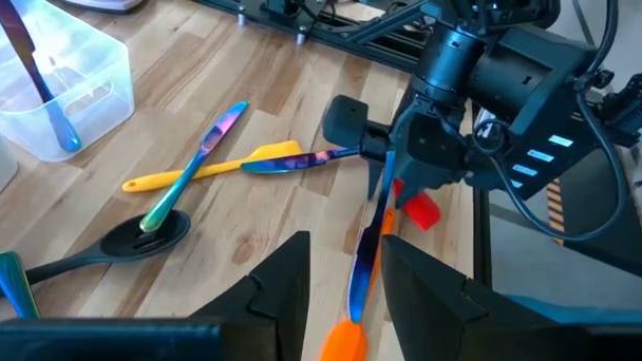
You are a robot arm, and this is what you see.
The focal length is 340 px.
**Question:** Sideways, where's the orange spatula at pixel (344, 349) compared to the fingertips in mm?
**Answer:** 18 mm to the right

**Question:** For the next grasp on the teal handle at pixel (6, 265), shift left or shift right?
**Answer:** left

**Question:** Checking: how far is the orange spatula at pixel (344, 349) from my camera right now in mm?
**Answer:** 310 mm

